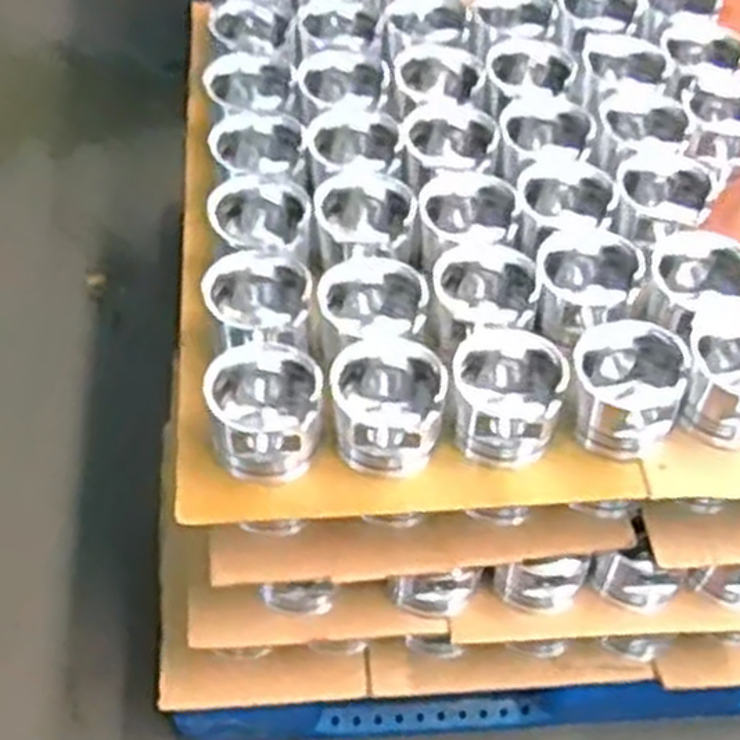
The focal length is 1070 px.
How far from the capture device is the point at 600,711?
4.552ft

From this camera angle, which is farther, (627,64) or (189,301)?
(627,64)

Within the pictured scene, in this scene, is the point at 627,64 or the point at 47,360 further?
the point at 47,360

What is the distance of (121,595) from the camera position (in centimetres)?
146.8

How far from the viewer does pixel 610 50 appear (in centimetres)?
142.4

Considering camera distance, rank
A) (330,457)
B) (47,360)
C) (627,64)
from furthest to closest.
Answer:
(47,360) > (627,64) > (330,457)

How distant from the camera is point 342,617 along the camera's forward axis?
1.241 metres

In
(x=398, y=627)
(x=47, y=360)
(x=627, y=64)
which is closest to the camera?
(x=398, y=627)

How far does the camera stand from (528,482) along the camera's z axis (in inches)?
43.95

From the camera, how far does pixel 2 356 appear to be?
5.935ft

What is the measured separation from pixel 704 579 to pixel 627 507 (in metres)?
0.140

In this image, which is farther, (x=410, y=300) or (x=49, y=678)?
(x=49, y=678)

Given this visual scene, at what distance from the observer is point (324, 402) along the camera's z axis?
1.091m

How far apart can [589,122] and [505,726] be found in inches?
30.70

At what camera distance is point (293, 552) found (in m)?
1.154

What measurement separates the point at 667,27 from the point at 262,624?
3.080ft

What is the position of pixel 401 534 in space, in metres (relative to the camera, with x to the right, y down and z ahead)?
(0.034, 0.181, 1.178)

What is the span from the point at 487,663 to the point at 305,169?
641mm

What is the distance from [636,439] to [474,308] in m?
0.220

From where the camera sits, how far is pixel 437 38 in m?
1.422

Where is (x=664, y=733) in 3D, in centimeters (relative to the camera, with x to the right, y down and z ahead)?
(39.9, 49.3, 143.6)

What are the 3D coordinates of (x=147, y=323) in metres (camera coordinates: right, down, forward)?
(-0.385, -0.080, 1.871)

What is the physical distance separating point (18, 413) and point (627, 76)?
109.5 cm
